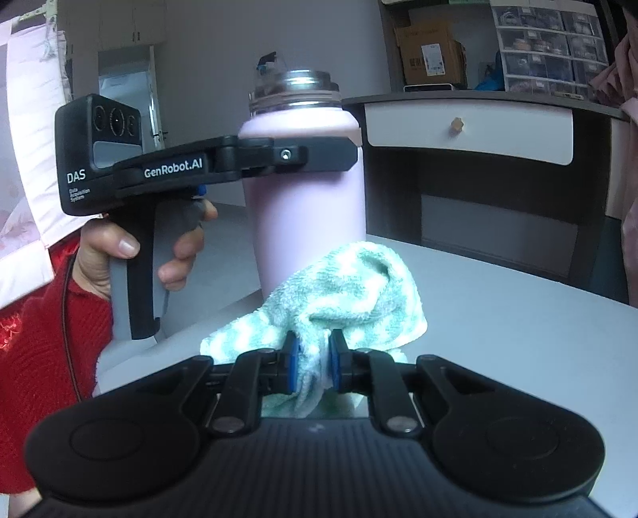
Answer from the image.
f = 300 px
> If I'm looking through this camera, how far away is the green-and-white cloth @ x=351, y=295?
13.1 cm
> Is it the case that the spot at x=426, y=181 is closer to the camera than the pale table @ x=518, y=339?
no
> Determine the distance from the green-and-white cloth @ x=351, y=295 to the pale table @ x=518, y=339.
16.9 cm
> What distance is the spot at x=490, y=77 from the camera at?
82.5 cm
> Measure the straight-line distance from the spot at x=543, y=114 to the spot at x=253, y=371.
75.4 cm
